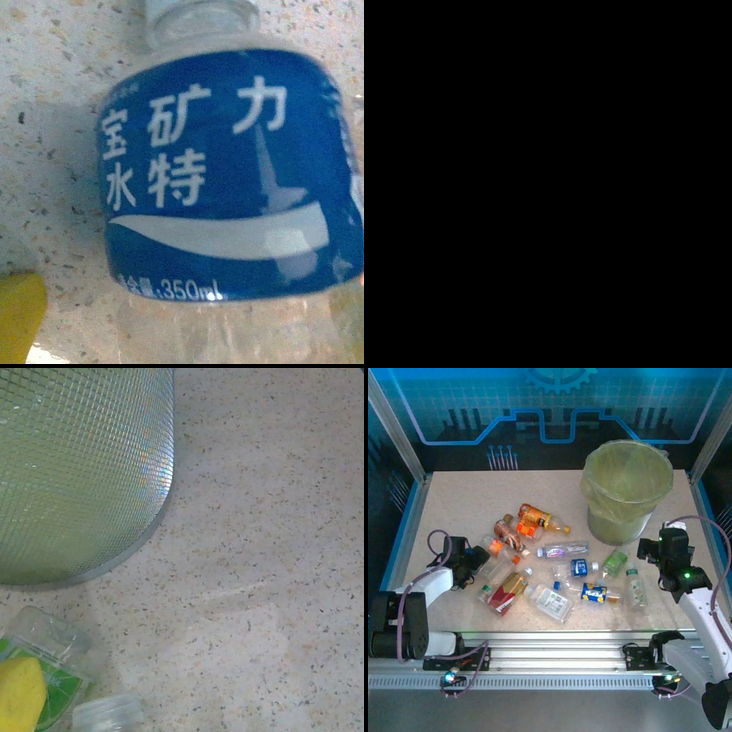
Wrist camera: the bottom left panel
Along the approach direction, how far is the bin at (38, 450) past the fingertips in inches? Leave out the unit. 3.5
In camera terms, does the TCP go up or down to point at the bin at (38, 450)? up
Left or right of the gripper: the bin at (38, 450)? left
